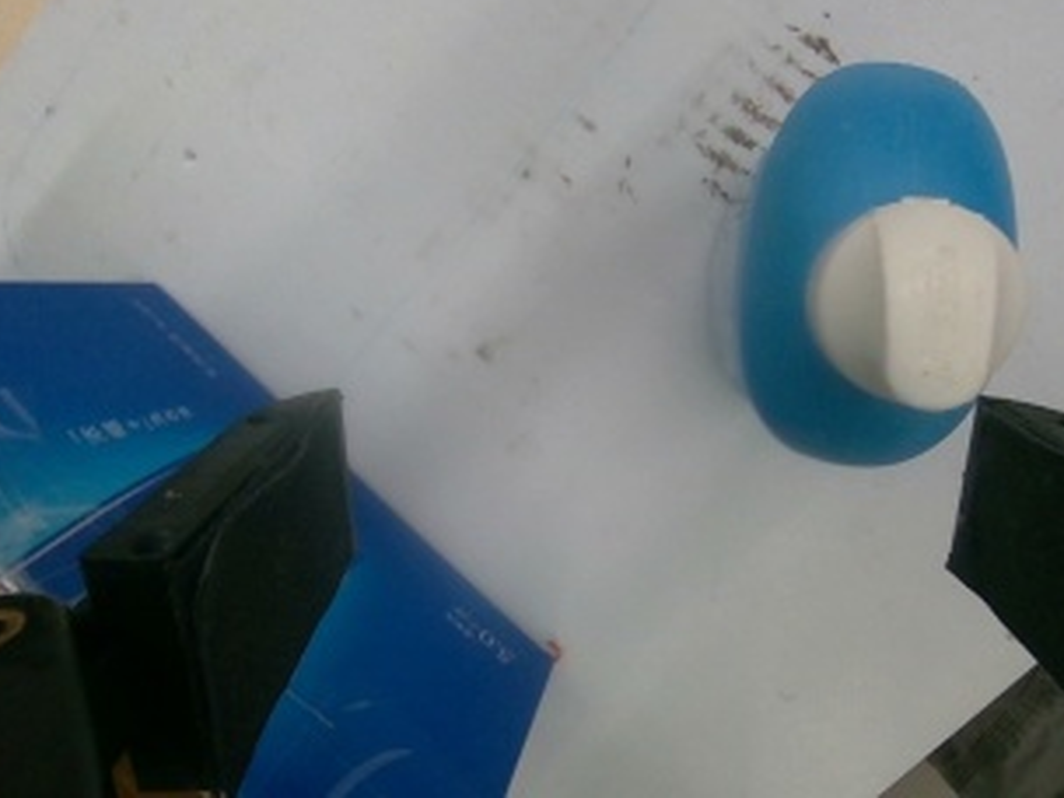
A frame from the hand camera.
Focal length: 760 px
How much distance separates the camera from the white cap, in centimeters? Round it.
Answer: 11 centimeters
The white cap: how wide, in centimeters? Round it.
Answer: 3 centimeters
